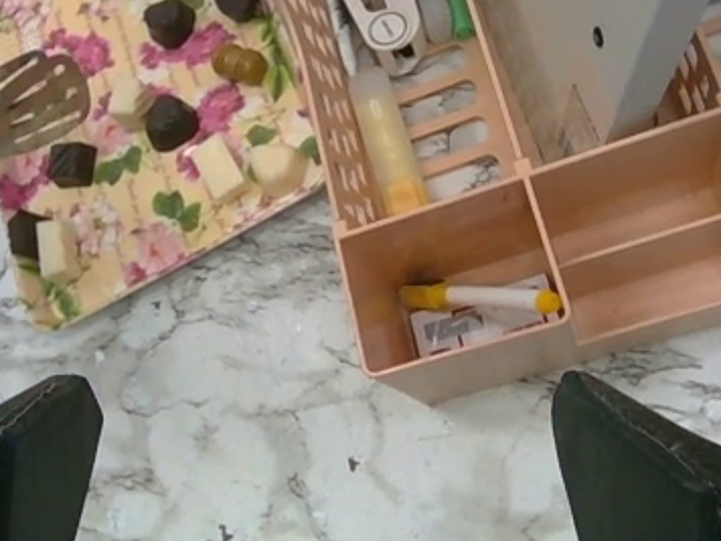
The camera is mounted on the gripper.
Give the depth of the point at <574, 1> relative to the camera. Around 30.9 centimetres.
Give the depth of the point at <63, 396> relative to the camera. Around 13.2 centimetres.
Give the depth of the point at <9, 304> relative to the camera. Around 49.9 centimetres.
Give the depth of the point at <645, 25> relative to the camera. Around 25.8 centimetres.
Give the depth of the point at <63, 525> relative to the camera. Around 13.1 centimetres.
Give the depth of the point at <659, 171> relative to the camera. Around 33.6 centimetres.
